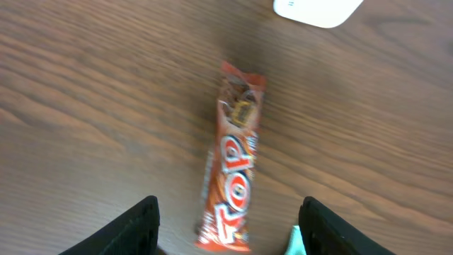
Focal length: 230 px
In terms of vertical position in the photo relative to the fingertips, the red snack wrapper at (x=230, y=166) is further up.
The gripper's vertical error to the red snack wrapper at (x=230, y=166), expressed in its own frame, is 4 centimeters down.
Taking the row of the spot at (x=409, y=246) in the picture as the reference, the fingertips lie above it.
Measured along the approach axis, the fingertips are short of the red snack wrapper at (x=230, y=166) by 9 centimeters.
